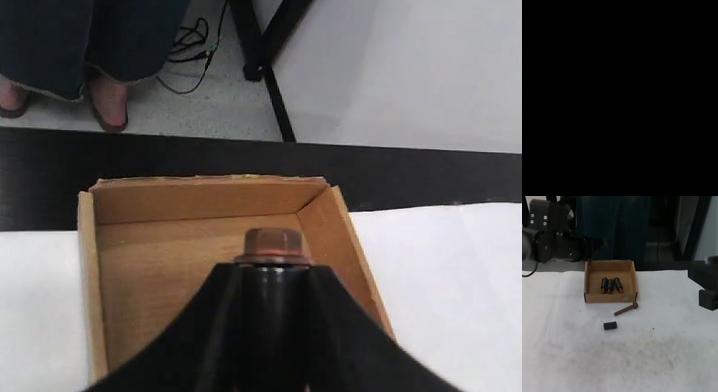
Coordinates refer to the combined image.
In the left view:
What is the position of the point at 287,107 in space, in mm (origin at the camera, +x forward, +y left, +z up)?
(1367, -80, 270)

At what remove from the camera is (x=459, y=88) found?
0.83 meters

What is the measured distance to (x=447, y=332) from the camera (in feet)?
1.07

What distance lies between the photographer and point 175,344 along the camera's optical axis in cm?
7.9

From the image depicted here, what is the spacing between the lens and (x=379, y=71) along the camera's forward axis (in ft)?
3.32

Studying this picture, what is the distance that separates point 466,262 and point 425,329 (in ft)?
0.27

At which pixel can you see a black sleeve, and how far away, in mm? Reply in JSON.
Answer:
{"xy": [271, 325], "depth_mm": 106}

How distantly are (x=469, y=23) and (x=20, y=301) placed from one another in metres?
0.84

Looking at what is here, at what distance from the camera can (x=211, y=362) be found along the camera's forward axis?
74 millimetres

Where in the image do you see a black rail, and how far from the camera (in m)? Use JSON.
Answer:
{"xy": [450, 173], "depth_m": 0.418}

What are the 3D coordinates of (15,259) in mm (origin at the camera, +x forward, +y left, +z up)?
(232, 122, -32)

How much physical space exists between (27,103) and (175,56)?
17.57 inches

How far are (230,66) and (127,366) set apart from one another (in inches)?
56.09

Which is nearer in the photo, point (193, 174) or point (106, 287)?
point (106, 287)

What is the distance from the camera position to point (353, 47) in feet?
3.58

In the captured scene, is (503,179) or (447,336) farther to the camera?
(503,179)

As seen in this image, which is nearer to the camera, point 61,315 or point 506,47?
point 61,315

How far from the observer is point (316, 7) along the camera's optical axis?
1216 millimetres

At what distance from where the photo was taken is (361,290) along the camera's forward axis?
27.9 centimetres
